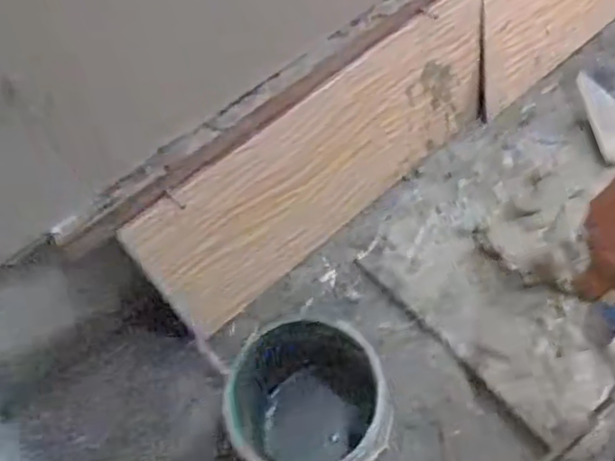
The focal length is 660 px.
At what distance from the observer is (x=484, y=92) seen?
108.5cm

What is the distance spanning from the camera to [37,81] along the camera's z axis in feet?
1.79

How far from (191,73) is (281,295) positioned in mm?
454

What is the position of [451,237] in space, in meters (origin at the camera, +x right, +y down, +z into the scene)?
(0.227, 0.011, 1.019)

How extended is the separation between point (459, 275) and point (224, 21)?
554mm

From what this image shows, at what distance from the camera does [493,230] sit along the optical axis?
3.289ft

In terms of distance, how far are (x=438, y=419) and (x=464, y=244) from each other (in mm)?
264

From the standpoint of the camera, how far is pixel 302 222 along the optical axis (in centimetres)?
99.2

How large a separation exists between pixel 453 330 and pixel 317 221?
0.26 meters

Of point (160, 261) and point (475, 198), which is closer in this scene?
point (160, 261)

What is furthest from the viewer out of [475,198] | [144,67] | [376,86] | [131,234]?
[475,198]

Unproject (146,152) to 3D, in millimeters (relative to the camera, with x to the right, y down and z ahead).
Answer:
(-171, -86, 717)

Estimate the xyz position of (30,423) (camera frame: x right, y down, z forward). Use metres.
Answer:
(-0.375, 0.261, 0.945)

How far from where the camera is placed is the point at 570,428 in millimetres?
867

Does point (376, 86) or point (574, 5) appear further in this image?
point (574, 5)

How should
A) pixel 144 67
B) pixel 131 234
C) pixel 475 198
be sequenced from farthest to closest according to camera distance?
pixel 475 198 → pixel 131 234 → pixel 144 67

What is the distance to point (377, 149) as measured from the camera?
3.298ft

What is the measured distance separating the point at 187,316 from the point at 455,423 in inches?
15.70

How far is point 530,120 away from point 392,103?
12.73 inches

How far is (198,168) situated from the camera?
789 millimetres

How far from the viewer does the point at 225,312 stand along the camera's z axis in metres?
0.99

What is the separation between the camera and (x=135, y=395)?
0.98 meters

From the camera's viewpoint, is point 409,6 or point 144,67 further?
point 409,6
